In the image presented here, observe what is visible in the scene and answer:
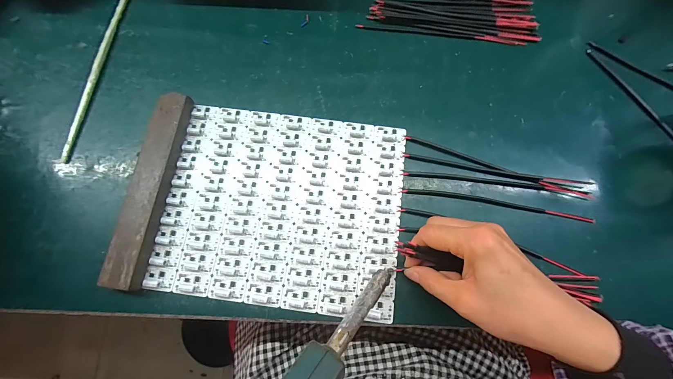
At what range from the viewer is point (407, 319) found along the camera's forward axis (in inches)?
10.30

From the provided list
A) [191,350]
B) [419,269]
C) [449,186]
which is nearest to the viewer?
[419,269]

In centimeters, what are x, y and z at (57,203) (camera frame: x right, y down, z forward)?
(-28.8, 1.4, 29.3)

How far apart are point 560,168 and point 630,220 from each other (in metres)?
0.081

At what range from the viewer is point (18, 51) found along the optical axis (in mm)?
342

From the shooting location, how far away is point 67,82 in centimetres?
33.1

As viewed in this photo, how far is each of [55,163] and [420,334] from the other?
1.452 feet

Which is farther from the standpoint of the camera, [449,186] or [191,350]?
[191,350]

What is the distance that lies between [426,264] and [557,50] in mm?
304

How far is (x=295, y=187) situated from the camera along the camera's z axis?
0.969 ft

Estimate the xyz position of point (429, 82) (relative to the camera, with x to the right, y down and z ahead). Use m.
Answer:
(0.108, -0.124, 0.330)

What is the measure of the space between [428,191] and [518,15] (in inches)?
10.05

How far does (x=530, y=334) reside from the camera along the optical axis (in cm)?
18.7

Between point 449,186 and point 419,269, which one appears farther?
point 449,186

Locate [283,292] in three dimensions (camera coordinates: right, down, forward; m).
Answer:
(-0.051, 0.098, 0.269)

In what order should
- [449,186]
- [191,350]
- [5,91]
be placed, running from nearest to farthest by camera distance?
[449,186], [5,91], [191,350]

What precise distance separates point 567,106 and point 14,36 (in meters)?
0.660

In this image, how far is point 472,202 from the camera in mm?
291

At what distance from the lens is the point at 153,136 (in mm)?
295

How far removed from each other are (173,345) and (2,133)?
79.4cm

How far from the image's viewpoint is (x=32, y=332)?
817mm

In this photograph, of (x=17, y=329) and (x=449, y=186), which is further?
(x=17, y=329)

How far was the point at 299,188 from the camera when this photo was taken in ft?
0.968
